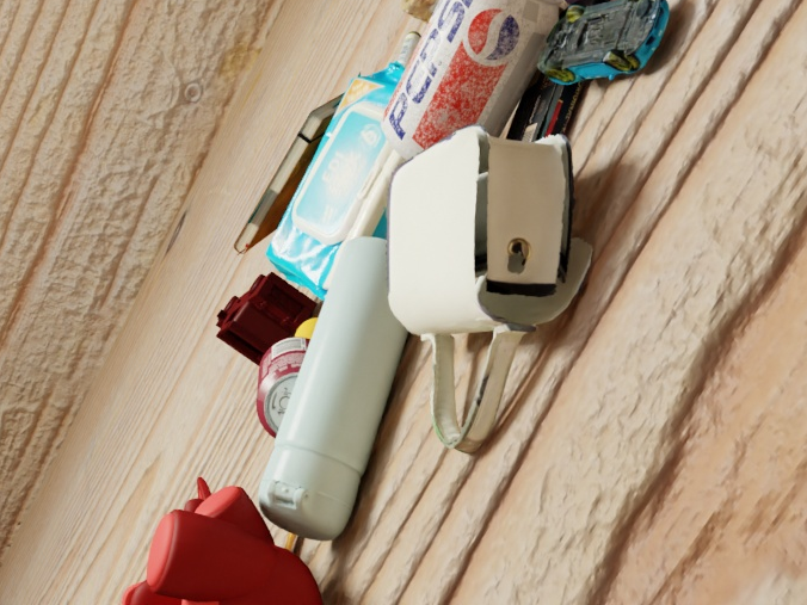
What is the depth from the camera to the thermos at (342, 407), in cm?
76.7
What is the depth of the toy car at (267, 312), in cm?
111.8
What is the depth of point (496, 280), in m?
0.591
